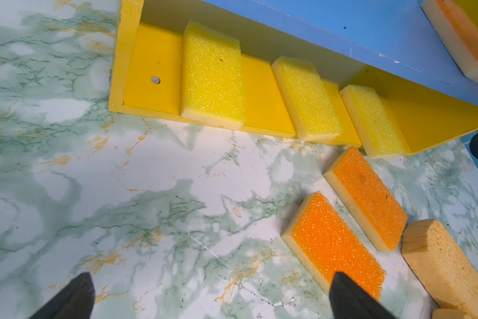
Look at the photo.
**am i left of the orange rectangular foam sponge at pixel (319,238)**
yes

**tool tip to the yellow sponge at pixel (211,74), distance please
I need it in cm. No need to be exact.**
22

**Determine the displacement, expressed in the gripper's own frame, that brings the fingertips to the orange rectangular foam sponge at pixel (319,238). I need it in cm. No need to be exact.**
right by 12, then down by 11, then forward by 13

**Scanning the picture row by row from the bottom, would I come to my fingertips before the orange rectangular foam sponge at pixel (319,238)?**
yes

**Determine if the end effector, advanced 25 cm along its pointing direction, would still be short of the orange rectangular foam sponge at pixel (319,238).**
no

